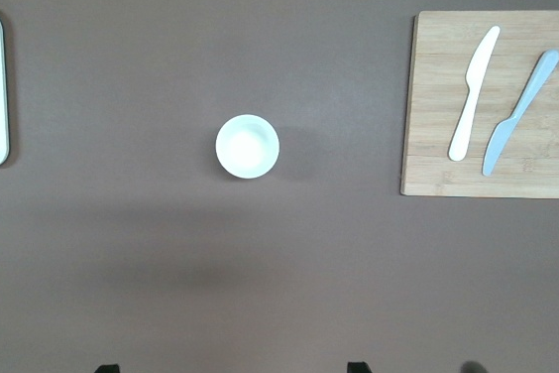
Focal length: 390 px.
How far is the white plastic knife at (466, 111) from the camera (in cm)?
48.5
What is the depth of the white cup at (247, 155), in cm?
46.3
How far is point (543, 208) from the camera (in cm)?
54.2
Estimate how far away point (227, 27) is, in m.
0.51
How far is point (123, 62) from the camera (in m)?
0.53
